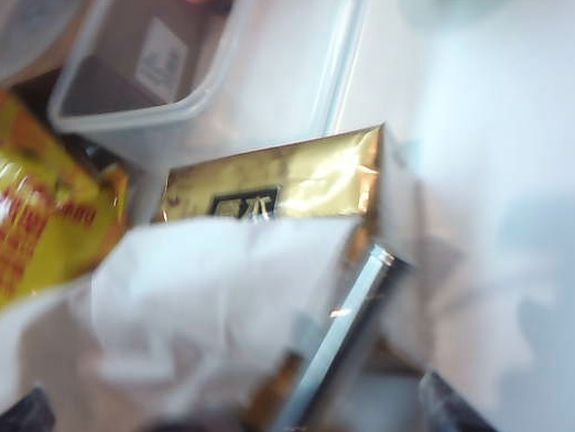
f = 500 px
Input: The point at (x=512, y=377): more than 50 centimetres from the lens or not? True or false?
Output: false
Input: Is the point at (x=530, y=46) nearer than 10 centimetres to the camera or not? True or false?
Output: false
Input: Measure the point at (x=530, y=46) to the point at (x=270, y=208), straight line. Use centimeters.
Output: 17.2 centimetres
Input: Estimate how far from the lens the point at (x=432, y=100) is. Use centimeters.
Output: 29.3 centimetres
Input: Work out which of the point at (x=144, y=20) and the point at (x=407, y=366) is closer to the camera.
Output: the point at (x=407, y=366)
